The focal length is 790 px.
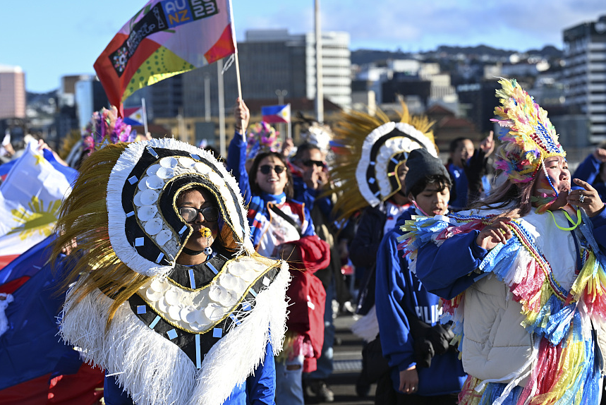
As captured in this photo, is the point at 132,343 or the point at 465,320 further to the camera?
the point at 465,320

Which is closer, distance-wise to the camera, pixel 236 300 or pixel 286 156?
pixel 236 300

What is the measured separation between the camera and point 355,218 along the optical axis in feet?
23.5

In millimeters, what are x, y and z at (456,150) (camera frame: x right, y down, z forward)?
(1550, -523, 7981)

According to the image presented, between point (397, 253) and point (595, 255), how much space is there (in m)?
1.12

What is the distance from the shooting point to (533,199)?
3.41 meters

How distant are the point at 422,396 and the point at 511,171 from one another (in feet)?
4.42

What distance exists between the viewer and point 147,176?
2853 millimetres

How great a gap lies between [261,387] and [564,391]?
125 centimetres

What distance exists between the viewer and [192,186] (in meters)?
2.86

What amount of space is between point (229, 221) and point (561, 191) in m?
1.42

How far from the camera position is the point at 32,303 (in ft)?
14.2

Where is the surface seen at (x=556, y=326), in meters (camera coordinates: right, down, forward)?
(1.03, 0.50, 3.22)

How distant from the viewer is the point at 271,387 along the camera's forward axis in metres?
3.01

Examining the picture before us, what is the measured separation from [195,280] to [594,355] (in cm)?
173

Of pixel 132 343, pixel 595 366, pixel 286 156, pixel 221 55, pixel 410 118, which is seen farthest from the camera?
pixel 286 156

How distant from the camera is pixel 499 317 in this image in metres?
3.29

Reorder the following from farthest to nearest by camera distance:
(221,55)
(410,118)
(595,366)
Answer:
1. (410,118)
2. (221,55)
3. (595,366)

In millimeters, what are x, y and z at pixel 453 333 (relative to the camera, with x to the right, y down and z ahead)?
(744, 645, 3901)

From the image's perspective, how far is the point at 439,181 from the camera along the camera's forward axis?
4151 mm

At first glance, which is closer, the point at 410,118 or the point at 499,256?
the point at 499,256

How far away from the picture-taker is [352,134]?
7029 millimetres

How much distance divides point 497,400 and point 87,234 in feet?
5.85
